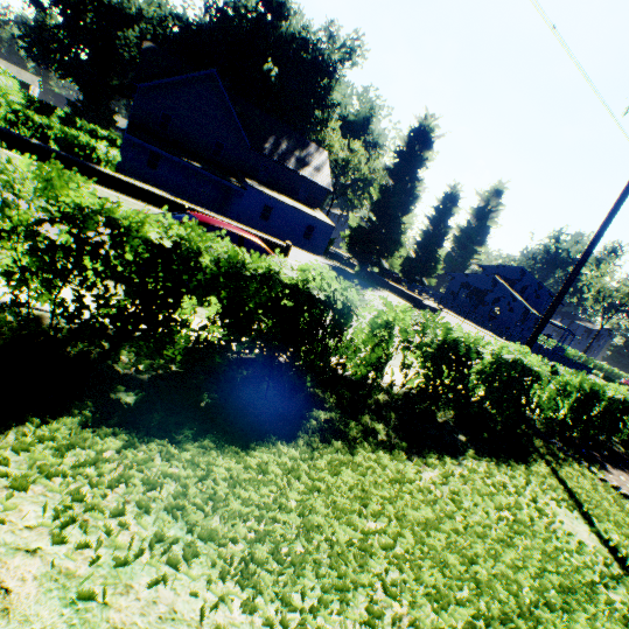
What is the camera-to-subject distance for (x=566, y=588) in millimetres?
3882

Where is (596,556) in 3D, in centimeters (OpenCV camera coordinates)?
(388, 333, 489)

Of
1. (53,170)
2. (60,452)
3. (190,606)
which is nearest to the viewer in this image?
(190,606)

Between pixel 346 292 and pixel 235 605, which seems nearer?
pixel 235 605

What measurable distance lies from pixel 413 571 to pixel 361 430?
233 centimetres

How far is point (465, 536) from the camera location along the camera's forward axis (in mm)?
4086

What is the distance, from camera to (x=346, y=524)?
135 inches

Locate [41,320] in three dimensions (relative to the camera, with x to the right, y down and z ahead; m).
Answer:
(-3.31, 0.09, 4.56)

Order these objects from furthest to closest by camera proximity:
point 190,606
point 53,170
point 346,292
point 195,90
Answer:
point 195,90 > point 346,292 > point 53,170 > point 190,606

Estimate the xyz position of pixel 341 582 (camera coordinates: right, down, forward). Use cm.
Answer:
(22, 215, 285)

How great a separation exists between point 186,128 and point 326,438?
38088 millimetres

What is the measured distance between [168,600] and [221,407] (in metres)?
2.34

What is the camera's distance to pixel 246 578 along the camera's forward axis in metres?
2.53

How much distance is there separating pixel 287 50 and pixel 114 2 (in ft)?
106

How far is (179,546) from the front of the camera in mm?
2592

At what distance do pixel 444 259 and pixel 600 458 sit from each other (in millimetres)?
69682

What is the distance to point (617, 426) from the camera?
1227cm

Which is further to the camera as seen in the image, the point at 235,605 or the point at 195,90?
the point at 195,90

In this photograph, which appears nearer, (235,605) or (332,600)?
(235,605)

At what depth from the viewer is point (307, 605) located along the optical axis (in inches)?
101

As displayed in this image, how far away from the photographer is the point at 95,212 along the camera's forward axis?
3765 mm

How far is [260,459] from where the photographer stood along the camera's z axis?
3913mm

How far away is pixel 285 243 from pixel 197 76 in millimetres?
22389
